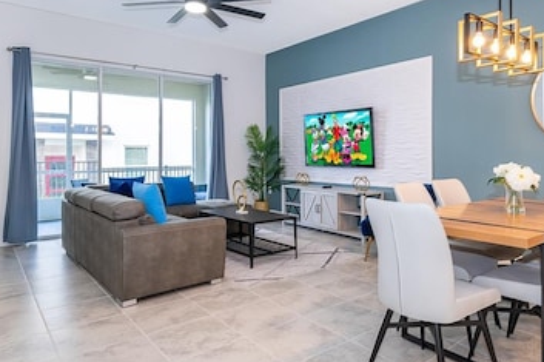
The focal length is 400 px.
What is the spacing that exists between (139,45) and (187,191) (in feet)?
7.62

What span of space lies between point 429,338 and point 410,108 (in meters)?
3.04

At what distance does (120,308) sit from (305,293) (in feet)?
4.51

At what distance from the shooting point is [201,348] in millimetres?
2500

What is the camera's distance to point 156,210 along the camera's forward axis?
11.2ft

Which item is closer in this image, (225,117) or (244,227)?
(244,227)

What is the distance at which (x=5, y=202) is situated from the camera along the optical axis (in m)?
5.34

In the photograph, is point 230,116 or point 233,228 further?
point 230,116

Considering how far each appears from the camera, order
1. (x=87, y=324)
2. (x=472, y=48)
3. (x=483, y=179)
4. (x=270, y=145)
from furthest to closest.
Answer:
1. (x=270, y=145)
2. (x=483, y=179)
3. (x=87, y=324)
4. (x=472, y=48)

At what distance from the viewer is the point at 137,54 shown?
19.8ft

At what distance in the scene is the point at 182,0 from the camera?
152 inches

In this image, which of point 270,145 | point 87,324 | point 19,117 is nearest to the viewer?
point 87,324

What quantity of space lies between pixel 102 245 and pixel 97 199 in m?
0.39

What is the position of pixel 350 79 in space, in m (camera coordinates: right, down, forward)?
(1.14, -1.45, 5.54)

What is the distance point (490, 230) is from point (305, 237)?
11.9ft

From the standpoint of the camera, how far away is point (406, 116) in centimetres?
482

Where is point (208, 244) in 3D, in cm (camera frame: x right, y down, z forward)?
(-50, 51, 351)

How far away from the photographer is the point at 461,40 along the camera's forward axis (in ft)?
7.45

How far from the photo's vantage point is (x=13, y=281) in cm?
395

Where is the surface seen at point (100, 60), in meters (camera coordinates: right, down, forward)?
(-2.29, -1.67, 5.77)

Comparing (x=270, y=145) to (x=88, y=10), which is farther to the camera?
(x=270, y=145)

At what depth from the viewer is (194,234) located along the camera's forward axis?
3.44 meters

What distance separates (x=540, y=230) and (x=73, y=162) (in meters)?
6.08
